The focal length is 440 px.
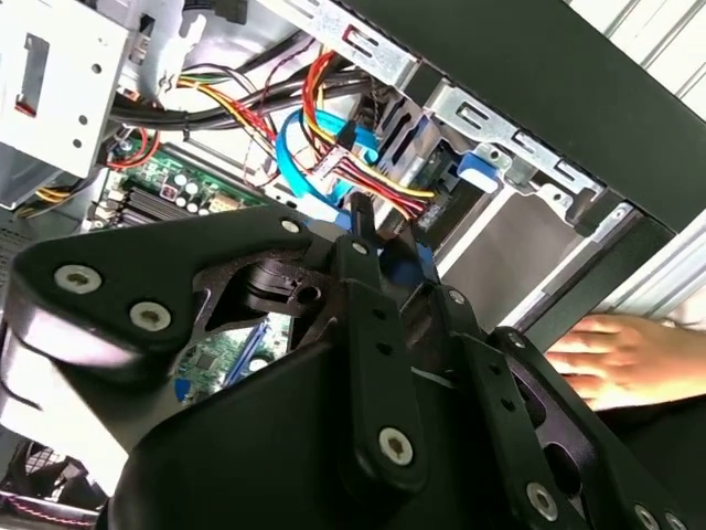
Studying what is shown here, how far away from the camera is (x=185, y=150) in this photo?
321 millimetres

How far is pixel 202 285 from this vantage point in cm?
8.6

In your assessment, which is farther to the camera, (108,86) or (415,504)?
(108,86)

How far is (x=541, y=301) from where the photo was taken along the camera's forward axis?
204 millimetres

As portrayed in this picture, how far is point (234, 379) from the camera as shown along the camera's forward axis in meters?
0.440

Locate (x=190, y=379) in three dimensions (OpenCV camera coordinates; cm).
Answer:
(-16.5, 11.9, 44.4)

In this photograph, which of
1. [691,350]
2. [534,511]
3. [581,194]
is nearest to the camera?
[534,511]

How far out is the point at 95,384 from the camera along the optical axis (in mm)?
67

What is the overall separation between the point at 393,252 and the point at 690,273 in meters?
0.403

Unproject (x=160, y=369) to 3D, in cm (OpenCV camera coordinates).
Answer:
(-3.0, 1.7, 6.8)

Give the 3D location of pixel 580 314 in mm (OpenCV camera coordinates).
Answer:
(107, 24, 203)

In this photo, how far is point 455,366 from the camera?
0.323 ft

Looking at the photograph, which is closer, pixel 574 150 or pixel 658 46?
pixel 574 150

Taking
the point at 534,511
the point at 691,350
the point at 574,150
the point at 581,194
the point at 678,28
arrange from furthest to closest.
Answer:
the point at 691,350, the point at 678,28, the point at 581,194, the point at 574,150, the point at 534,511

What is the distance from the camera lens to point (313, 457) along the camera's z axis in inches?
2.57

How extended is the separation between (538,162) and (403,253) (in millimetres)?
68

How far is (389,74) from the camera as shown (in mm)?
147

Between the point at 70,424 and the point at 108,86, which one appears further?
the point at 108,86

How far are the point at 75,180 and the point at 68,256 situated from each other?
0.295 m

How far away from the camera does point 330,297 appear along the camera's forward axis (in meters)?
0.109

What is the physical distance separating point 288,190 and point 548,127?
22.2 cm

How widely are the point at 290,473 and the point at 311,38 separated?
278 millimetres

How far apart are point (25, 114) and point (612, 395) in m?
0.495
